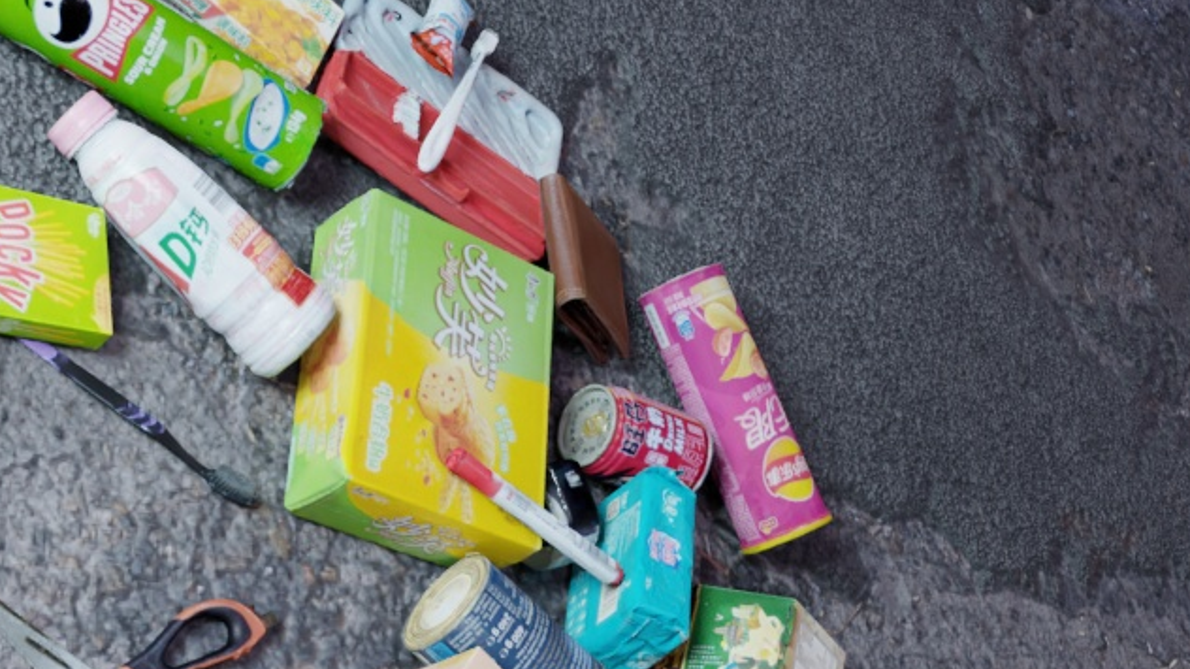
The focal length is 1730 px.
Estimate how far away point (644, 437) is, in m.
1.185
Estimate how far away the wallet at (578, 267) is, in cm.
123.4
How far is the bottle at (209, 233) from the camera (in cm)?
104.0
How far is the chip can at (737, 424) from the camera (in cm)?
129.5
